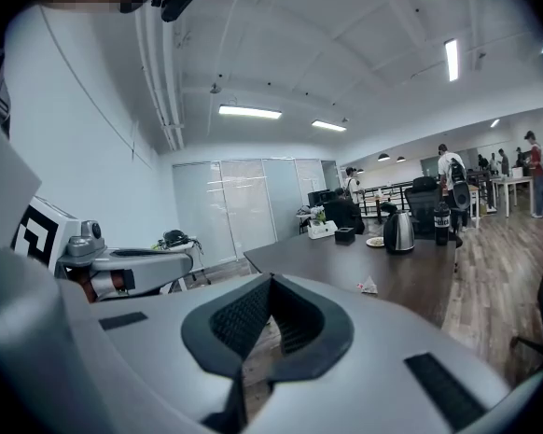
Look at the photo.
Of the spot at column 380, row 101 and the tea bag @ column 368, row 288, the one in front from the camera's view is the tea bag @ column 368, row 288.
Of the spot at column 183, row 120 and the spot at column 203, row 127, the one in front from the camera's view is the spot at column 183, row 120.
Of the spot at column 208, row 89 and the kettle @ column 399, row 232, the one in front from the camera's view is the kettle @ column 399, row 232.
Of the spot at column 182, row 189 and the spot at column 302, row 122, the one in front from the camera's view is the spot at column 182, row 189.
